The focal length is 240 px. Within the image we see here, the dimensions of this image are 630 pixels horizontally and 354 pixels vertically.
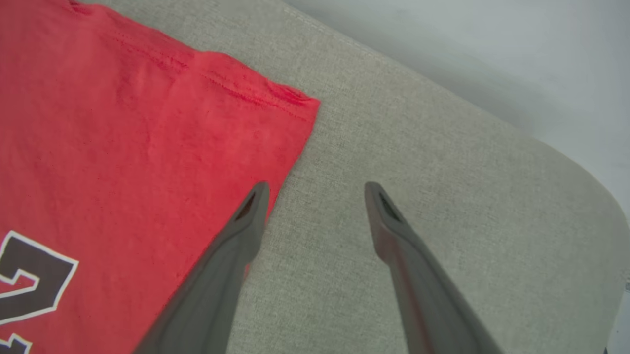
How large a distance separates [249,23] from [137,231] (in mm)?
163

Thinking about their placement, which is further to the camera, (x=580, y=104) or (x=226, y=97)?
(x=580, y=104)

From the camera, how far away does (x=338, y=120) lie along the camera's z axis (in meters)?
0.178

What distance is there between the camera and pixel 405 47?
1.032 ft

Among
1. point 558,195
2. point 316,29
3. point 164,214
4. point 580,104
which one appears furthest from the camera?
point 580,104

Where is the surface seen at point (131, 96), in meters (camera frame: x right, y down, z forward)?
(-0.119, -0.052, 0.153)

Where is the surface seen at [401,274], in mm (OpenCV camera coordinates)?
(26, 29, 72)

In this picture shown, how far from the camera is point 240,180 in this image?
6.31 inches

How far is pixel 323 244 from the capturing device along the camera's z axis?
0.550 ft

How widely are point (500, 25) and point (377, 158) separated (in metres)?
0.205

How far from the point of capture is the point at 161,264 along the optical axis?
149 millimetres

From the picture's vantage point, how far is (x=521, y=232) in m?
0.202

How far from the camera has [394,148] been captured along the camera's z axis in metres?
0.185

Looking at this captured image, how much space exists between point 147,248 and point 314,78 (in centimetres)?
16.0

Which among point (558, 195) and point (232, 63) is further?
point (558, 195)

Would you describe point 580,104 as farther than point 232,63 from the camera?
Yes

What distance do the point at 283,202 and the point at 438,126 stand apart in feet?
0.453

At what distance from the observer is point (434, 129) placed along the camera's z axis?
194mm

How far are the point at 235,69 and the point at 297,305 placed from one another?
169 millimetres

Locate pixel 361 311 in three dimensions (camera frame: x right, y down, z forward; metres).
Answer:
(0.033, 0.095, 0.171)

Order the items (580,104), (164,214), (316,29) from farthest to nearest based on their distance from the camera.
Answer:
(580,104)
(316,29)
(164,214)

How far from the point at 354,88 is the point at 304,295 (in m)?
0.153

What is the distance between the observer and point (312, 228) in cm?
16.7
